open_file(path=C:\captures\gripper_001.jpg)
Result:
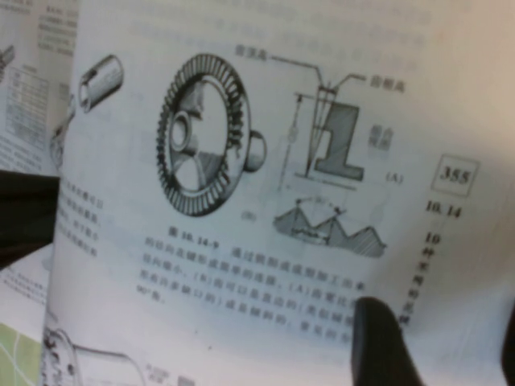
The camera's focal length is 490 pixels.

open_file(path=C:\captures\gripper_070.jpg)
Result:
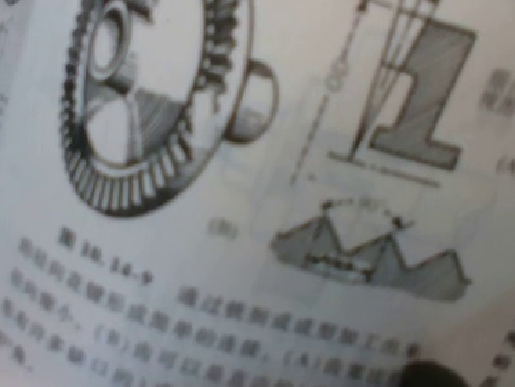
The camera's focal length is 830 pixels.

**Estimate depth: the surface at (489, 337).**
115 mm from the camera.

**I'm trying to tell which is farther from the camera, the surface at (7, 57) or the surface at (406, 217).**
The surface at (7, 57) is further.

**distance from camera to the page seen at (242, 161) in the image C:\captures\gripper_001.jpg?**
I'd estimate 128 mm.

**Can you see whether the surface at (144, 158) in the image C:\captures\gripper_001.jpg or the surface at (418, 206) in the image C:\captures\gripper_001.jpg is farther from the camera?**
The surface at (144, 158) in the image C:\captures\gripper_001.jpg.

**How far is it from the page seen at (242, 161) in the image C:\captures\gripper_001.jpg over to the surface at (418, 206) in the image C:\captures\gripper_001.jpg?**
45 mm or so.

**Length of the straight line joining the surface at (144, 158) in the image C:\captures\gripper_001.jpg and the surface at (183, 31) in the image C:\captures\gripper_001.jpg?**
I get 37 mm.

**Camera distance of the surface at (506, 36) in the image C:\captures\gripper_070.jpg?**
Roughly 107 mm from the viewpoint.

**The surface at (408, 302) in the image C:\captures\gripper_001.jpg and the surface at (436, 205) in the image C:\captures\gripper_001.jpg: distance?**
My estimate is 25 mm.

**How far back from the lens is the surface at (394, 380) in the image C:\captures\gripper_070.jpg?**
That's 118 mm.

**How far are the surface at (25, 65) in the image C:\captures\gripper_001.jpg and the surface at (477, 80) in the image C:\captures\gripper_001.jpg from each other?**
Somewhere around 204 mm.

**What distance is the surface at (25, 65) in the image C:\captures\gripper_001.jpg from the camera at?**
I'd say 232 mm.

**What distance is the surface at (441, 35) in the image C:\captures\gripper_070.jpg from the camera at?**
108 mm or so.

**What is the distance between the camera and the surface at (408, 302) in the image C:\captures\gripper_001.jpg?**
It's roughly 121 mm from the lens.

